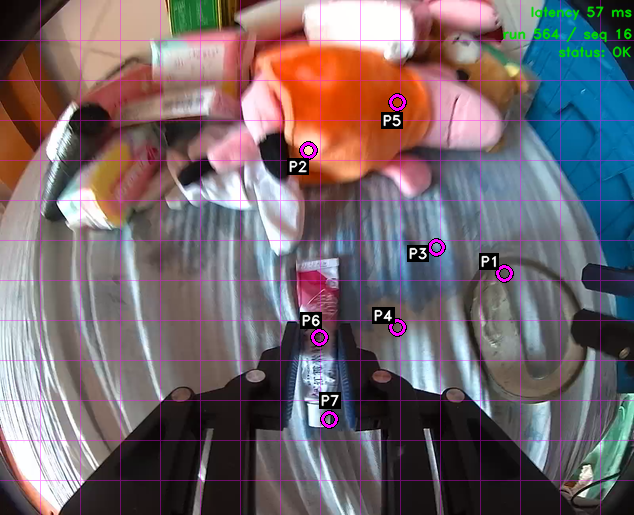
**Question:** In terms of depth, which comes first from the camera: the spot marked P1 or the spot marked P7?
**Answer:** Looks like the spot marked P7.

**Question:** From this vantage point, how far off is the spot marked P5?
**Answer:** It's 110 mm away.

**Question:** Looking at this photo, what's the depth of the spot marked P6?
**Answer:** 115 mm.

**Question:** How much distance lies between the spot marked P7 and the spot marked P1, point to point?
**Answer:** It comes to 158 mm.

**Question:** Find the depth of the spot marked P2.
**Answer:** That's 117 mm.

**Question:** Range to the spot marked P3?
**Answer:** Close to 147 mm.

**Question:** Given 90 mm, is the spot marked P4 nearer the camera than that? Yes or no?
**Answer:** No.

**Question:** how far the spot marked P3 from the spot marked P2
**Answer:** I get 101 mm.

